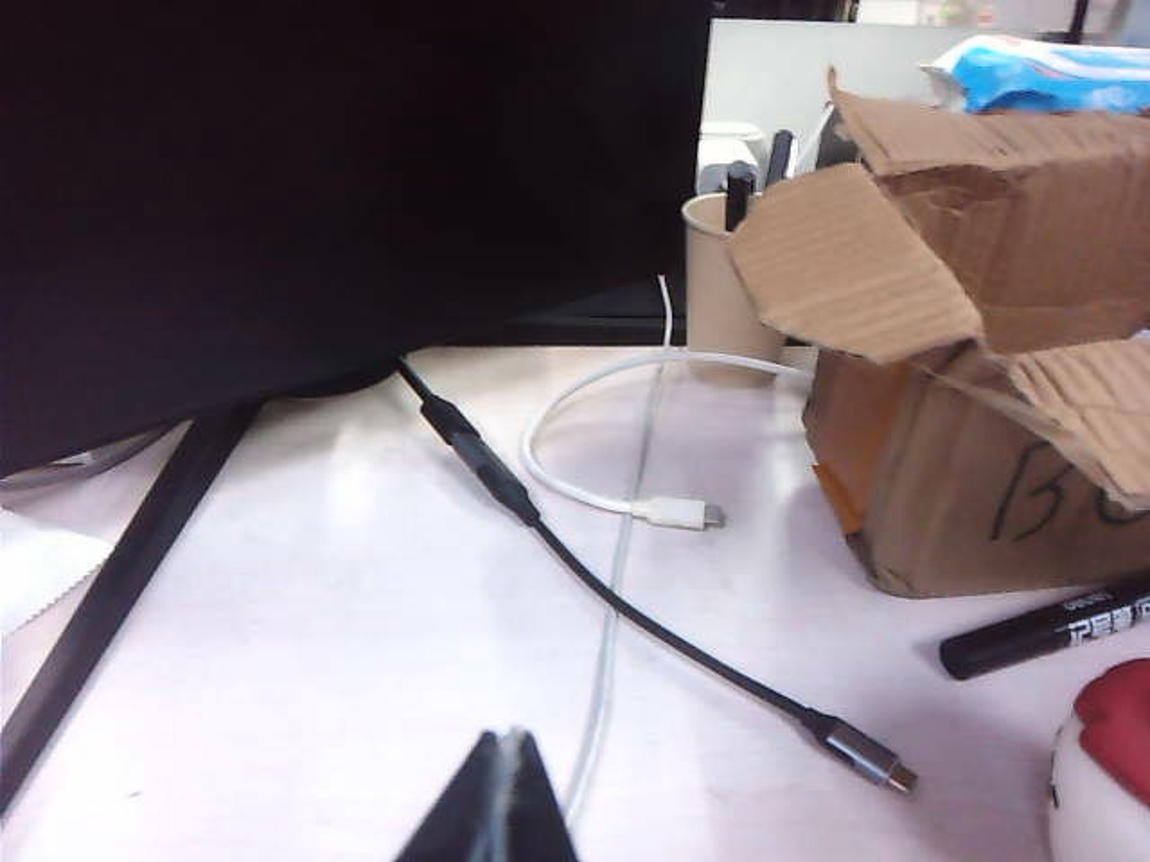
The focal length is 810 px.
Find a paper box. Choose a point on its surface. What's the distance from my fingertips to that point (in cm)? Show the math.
Where the fingertips would meet: at (510, 760), depth ~ 9.5 cm
Paper box: at (888, 282), depth ~ 25.1 cm
Ahead = object depth - fingertip depth = 25.1 - 9.5 = 15.6 cm
Right of the fingertips ~ 10.1 cm
Down from the fingertips ~ -8.4 cm
Straight-line distance = sqrt(ahead**2 + right**2 + down**2) = sqrt(15.6**2 + 10.1**2 + (-8.4)**2) = 20.4 cm
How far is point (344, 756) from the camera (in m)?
0.26
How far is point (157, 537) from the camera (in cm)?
34.0
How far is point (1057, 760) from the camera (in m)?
0.21
